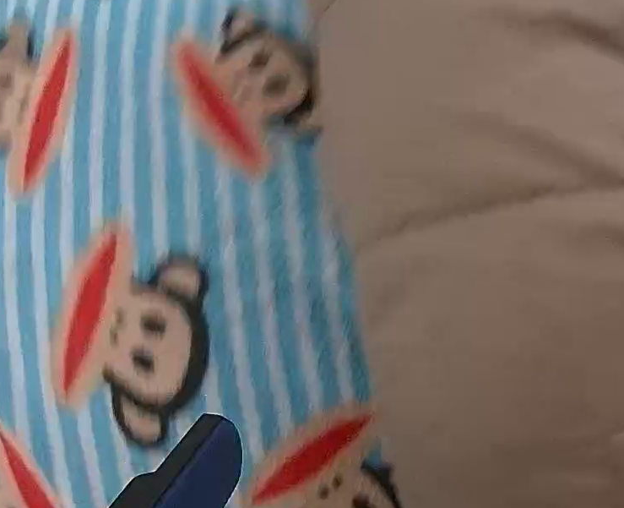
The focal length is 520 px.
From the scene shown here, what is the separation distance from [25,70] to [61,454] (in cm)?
18.3

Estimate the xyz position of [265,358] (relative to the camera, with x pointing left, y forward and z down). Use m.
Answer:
(0.021, 0.222, 0.044)

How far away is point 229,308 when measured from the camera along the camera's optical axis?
0.226 m

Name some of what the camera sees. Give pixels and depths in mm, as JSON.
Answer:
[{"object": "monkey-print blanket", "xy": [27, 199], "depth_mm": 221}, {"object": "tan puffy jacket", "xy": [577, 199], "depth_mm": 140}]

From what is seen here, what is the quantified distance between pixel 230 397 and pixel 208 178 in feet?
0.319

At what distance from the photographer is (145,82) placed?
9.55 inches

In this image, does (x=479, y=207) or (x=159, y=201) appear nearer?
(x=479, y=207)

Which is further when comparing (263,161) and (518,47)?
(263,161)

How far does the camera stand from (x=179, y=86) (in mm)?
245

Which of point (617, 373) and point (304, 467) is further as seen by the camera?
point (304, 467)

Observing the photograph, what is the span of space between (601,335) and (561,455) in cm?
3.8

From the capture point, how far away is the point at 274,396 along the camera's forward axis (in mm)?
219

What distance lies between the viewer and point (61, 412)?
204 millimetres

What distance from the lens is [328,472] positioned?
214 mm

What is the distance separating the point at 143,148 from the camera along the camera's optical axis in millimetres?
236

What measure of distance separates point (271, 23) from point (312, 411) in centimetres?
19.6

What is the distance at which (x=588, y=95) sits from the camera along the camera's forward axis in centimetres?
14.4

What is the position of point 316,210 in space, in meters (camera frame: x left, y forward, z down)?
(-0.002, 0.240, -0.020)
